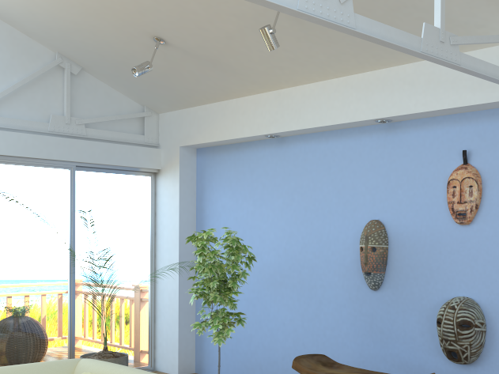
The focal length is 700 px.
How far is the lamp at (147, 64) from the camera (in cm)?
545.9
